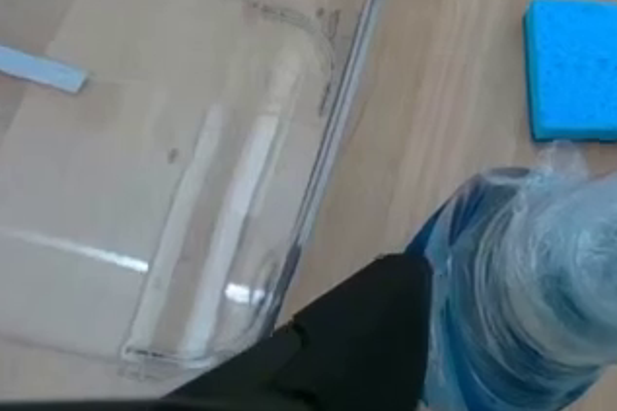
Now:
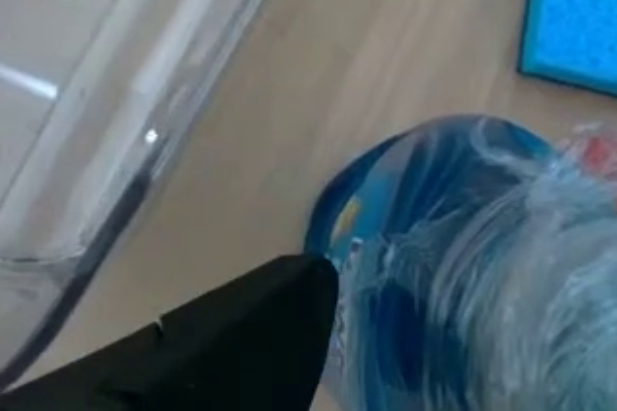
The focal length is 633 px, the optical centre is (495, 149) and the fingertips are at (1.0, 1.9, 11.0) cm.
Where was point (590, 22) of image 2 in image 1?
[580, 88]
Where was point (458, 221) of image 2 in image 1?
[485, 224]
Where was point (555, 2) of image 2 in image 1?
[549, 79]
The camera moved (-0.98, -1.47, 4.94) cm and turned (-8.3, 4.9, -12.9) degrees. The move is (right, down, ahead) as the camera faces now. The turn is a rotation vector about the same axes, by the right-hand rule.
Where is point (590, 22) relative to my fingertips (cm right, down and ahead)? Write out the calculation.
Match in image 1: (580, 88)
Lens distortion: small
Corrected for the turn = (580, 88) rotated by (8.3, -4.9, 12.9) degrees = (549, 10)
Parallax in x = 549 − 590 = -41 px
Pixels from centre = 549 − 495 = 54 px
Depth = (focal length × move right − pixels from centre × move ahead) / parallax = (633 × (-0.98) − 54 × 4.94) / (-41) = (-620.34 − 266.76) / (-41) = -887.1 / (-41) = 21.6 cm
Right of the camera = (x − centre x) × depth / focal length = (590 − 495) × 21.6 / 633 = 3.2 cm
Down from the camera = (y − centre y) × depth / focal length = (22 − 149) × 21.6 / 633 = -4.3 cm
Offset = (right, down, depth) − fingertips = (3.2, -4.3, 21.6) − (1.0, 1.9, 11.0) = (2.2, -6.2, 10.6) cm
Between the fingers? no
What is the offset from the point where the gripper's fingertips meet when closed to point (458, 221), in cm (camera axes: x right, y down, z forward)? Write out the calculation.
Match in image 1: (485, 224)
Lens distortion: small
Corrected for the turn = (485, 224) rotated by (8.3, -4.9, 12.9) degrees = (425, 123)
Parallax in y = 123 − 221 = -98 px
Pixels from centre = 123 − 149 = -26 px
Depth = (focal length × move down − pixels from centre × move ahead) / parallax = (633 × (-1.47) − (-26) × 4.94) / (-98) = (-930.51 − (-128.44)) / (-98) = -802.07 / (-98) = 8.2 cm
Right of the camera = (x − centre x) × depth / focal length = (458 − 495) × 8.2 / 633 = -0.5 cm
Down from the camera = (y − centre y) × depth / focal length = (221 − 149) × 8.2 / 633 = 0.9 cm
Offset = (right, down, depth) − fingertips = (-0.5, 0.9, 8.2) − (1.0, 1.9, 11.0) = (-1.5, -1.0, -2.8) cm
Between the fingers? no
